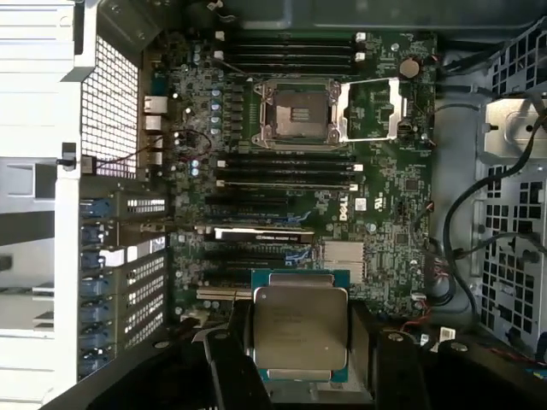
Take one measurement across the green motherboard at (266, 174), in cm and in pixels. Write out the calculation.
Actual size ≈ 28.8 cm
Endpoints: (167, 177), (430, 171)
Apparent size = √((430 − 167)² + (177 − 171)²) = 263 px
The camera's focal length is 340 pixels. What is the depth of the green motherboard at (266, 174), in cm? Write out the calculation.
Distance from the camera = focal length × actual size / apparent size = 340 × 28.8 / 263 = 37.2 cm
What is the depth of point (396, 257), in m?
0.368
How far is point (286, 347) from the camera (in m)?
0.156
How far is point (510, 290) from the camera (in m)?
0.322
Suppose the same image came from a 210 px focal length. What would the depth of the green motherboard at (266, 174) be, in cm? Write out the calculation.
Distance from the camera = focal length × actual size / apparent size = 210 × 28.8 / 263 = 23.0 cm
